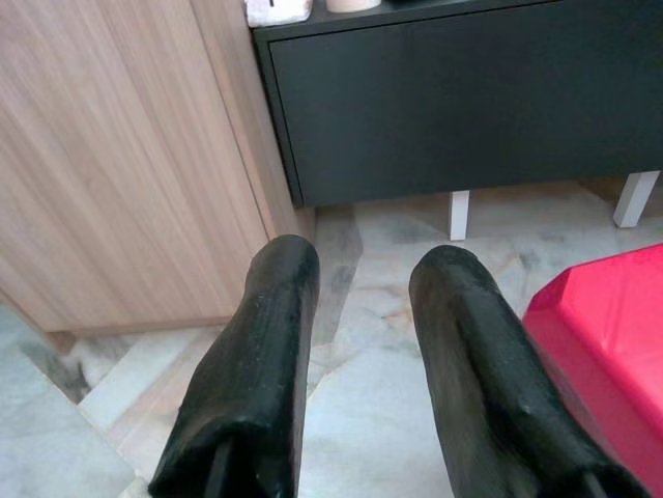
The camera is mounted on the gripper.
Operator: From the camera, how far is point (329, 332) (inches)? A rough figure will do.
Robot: 36 inches
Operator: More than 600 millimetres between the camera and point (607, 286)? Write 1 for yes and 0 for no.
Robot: 0
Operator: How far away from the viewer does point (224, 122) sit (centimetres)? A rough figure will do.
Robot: 57 centimetres
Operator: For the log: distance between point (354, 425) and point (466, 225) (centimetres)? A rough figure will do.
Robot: 60 centimetres
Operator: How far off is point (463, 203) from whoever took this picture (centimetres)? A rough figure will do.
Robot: 97 centimetres
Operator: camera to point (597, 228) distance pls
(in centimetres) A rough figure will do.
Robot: 103 centimetres
